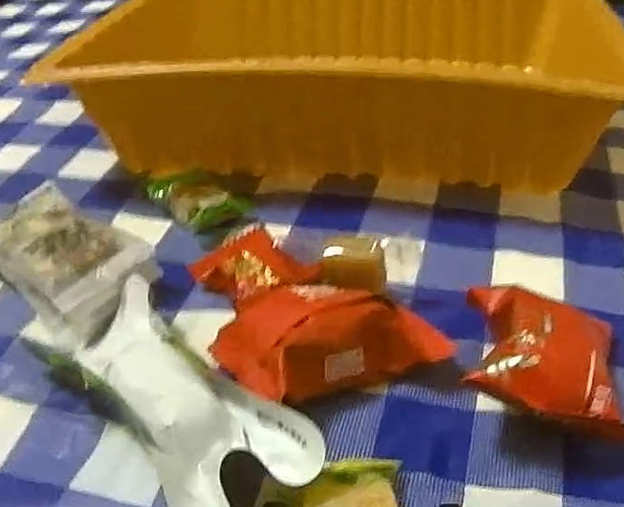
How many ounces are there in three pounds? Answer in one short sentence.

There are 48 ounces in three pounds.

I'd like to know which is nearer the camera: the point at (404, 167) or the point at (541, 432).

The point at (541, 432) is closest.

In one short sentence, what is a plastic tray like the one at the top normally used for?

It is normally used for holding or storing small items.

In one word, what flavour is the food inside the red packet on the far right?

Unknown.

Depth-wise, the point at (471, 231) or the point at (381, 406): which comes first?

The point at (381, 406) is the nearer one.

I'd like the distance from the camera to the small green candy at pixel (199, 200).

I'd estimate 28.6 centimetres.

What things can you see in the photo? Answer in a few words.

Orange tray, wrapped snacks or candies, white gripper, checkered cloth.

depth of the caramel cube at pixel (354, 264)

Estimated at 23.1 centimetres.

